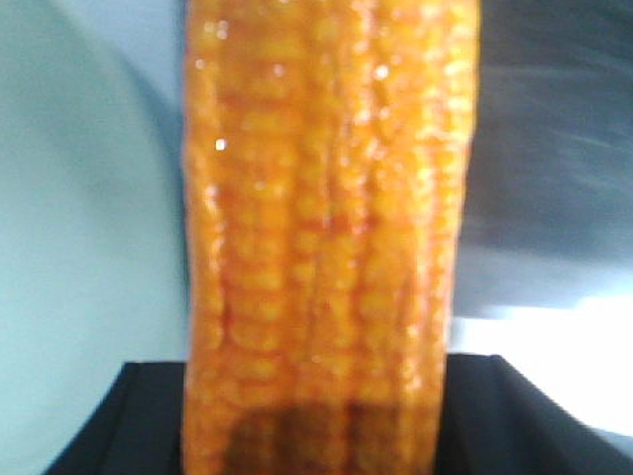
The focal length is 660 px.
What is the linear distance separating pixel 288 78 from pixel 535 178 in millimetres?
79

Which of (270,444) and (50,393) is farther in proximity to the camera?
(50,393)

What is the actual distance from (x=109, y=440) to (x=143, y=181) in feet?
0.32

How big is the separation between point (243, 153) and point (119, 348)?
0.407ft

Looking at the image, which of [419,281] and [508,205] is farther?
[508,205]

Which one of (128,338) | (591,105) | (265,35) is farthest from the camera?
(128,338)

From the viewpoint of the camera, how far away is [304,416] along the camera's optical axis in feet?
0.30

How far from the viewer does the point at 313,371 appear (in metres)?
0.09

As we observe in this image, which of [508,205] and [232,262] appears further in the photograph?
[508,205]

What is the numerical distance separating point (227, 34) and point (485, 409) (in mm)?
66

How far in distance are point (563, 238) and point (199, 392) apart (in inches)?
3.61

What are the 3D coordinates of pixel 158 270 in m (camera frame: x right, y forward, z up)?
(-0.044, 0.185, -0.009)

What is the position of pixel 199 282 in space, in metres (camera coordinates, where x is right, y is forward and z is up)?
(-0.016, 0.093, -0.006)

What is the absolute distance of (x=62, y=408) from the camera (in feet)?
0.66

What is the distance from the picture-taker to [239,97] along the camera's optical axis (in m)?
0.09

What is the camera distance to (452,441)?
9.9cm

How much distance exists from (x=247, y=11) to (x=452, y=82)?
2.9 cm

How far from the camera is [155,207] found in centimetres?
17.3

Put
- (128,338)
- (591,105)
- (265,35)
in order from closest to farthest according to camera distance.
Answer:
(265,35)
(591,105)
(128,338)

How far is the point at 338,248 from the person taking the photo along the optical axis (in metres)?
0.09

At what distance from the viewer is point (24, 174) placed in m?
0.19

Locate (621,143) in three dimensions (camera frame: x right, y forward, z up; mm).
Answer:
(64, 143, 20)

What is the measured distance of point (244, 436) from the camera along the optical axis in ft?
0.30
